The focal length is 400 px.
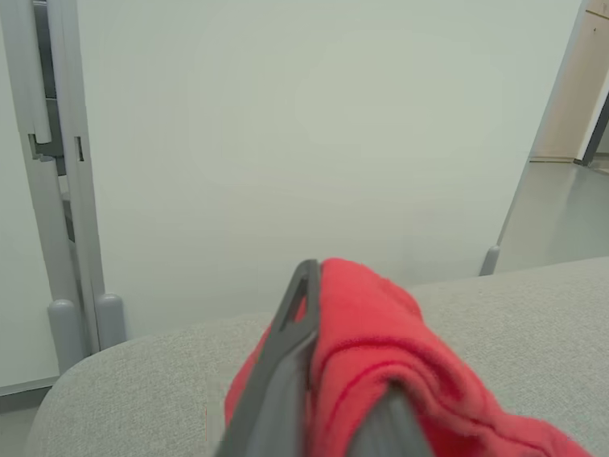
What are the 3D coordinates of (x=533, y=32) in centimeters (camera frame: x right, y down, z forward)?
(47.5, -40.6, 81.0)

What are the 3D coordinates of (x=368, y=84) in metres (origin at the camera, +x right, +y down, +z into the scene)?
(0.115, -0.256, 0.708)

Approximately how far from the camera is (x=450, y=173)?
88.1 cm

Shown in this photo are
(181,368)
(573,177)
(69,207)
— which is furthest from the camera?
(573,177)

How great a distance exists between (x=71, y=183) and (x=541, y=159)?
371.5cm

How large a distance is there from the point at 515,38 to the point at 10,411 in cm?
120.3

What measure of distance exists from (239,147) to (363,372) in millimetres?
621

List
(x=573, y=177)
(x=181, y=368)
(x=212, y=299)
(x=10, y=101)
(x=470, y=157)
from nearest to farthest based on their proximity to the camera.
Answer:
1. (x=181, y=368)
2. (x=10, y=101)
3. (x=212, y=299)
4. (x=470, y=157)
5. (x=573, y=177)

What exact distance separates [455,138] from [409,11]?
0.931 feet

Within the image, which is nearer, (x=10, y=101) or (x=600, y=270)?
(x=10, y=101)

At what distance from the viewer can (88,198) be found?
0.598 m

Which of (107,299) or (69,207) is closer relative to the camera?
(69,207)

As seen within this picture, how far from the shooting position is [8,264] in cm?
58.8

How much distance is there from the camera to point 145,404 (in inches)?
13.51

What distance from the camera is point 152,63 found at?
1.831 feet

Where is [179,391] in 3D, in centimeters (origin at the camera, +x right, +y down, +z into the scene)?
(-11.3, 14.9, 35.6)

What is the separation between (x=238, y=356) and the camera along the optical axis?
40.3 centimetres

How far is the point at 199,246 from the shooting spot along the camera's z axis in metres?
0.704

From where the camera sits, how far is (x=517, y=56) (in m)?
0.820

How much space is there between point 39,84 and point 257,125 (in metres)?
0.306

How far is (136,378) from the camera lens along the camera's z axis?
0.371m

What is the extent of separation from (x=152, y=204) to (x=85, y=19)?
0.268m

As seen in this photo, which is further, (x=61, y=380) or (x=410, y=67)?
(x=410, y=67)
